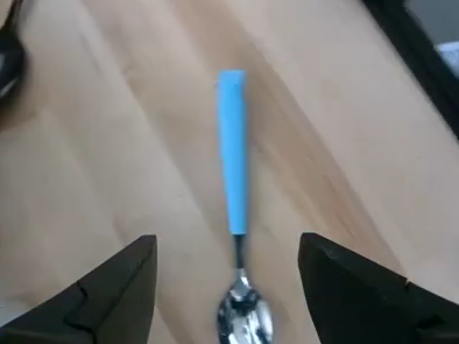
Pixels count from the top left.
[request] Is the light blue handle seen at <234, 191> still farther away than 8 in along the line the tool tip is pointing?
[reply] nope
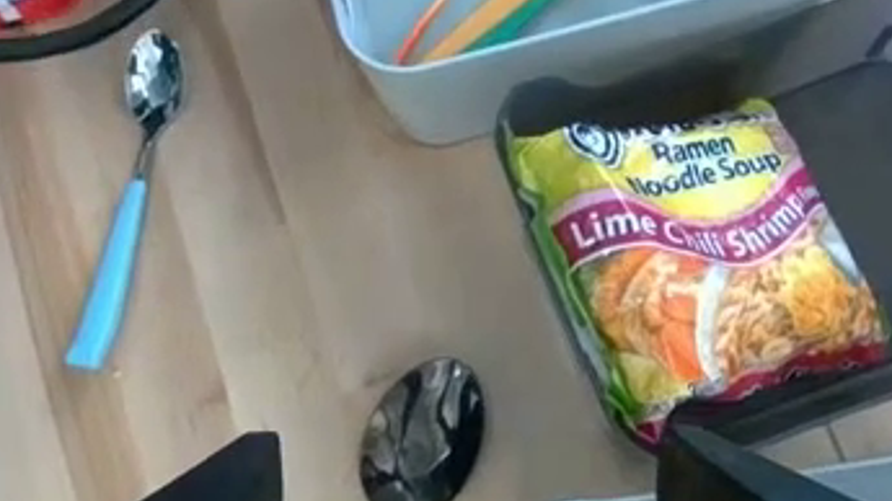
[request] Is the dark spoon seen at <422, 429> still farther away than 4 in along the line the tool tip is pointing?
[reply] yep
